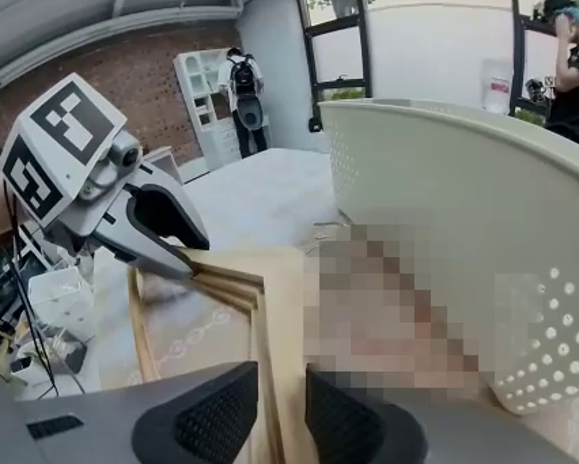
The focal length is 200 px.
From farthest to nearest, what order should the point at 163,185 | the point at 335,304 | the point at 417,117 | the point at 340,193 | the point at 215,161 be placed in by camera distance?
1. the point at 215,161
2. the point at 340,193
3. the point at 163,185
4. the point at 335,304
5. the point at 417,117

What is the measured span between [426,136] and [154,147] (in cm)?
351.3

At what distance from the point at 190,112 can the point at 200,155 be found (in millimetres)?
710

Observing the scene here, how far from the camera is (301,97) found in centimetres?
293.7

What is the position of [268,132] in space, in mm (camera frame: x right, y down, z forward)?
(-349, -1709, 3421)

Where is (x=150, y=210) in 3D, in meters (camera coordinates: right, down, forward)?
(-0.148, -0.027, 0.196)

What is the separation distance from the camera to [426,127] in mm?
108

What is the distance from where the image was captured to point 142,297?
0.203 metres

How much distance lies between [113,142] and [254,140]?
3.330 m

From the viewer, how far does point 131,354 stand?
14.6 centimetres

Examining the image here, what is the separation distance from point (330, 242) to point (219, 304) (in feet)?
0.463

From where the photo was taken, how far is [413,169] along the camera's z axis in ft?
0.433

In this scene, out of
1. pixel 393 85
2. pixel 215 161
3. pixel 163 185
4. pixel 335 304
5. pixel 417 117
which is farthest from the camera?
pixel 215 161

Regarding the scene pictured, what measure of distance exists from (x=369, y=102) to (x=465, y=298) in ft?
0.889

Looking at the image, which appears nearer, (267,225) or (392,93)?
(267,225)

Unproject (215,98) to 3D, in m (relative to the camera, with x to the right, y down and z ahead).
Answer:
(-1.110, -2.087, 2.865)

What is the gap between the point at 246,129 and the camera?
292.4 centimetres

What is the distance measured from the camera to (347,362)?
0.123 meters

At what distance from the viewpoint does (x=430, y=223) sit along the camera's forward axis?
0.131 m

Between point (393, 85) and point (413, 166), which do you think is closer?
point (413, 166)

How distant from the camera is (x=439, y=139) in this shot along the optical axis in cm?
10.3

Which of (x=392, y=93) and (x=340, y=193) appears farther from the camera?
(x=392, y=93)

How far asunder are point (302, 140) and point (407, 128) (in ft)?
11.597
